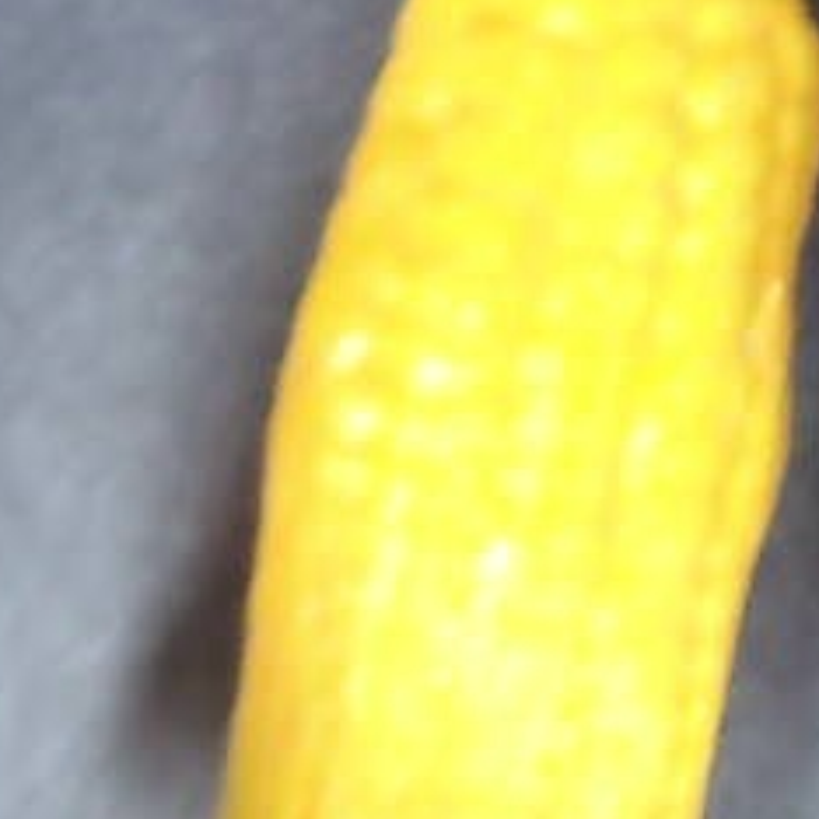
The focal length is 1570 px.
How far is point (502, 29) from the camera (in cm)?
10.8
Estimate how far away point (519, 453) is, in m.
0.110
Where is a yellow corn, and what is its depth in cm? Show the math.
Location: (526, 446)
Edges: (254, 591), (723, 689)
Span in the image = √((723 - 254)² + (689 - 591)²) = 479 px
Actual span ≈ 3.6 cm
Depth = focal length × actual span / span in the image = 1570 × 3.6 / 479 = 11.8 cm
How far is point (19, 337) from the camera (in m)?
0.147
